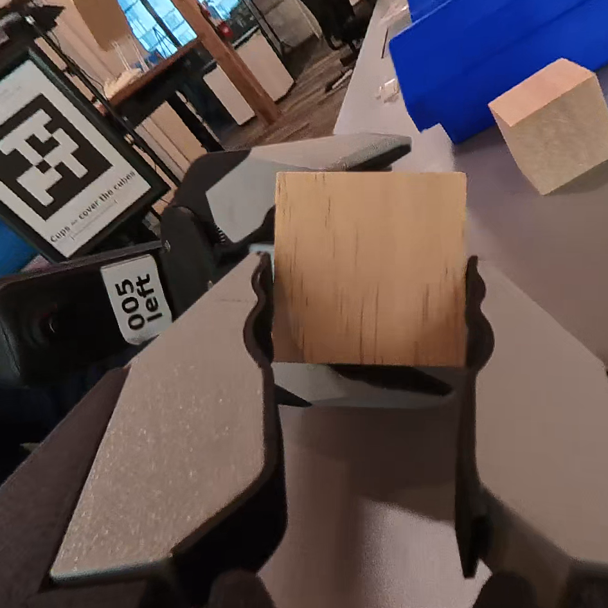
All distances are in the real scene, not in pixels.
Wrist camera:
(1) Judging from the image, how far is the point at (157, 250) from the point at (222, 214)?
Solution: 3 in.
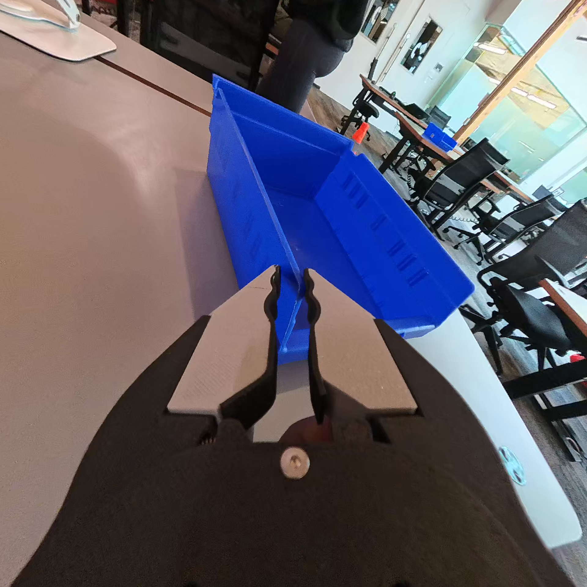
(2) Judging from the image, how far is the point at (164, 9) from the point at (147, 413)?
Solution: 67 in.
